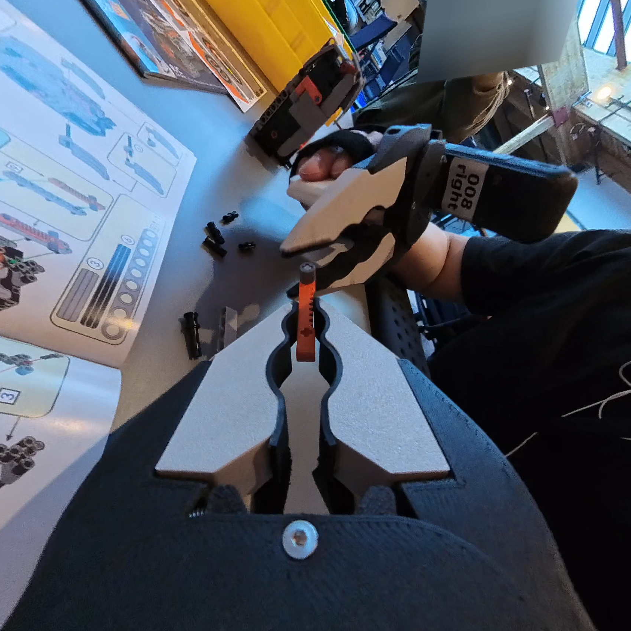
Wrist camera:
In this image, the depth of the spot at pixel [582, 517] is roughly 0.247 meters.
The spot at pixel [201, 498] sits 0.058 meters from the camera.
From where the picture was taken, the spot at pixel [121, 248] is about 0.142 meters away.
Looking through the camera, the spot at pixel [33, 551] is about 0.076 meters away.
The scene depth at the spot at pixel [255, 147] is 0.329 meters.
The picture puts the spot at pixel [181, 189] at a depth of 0.204 meters.
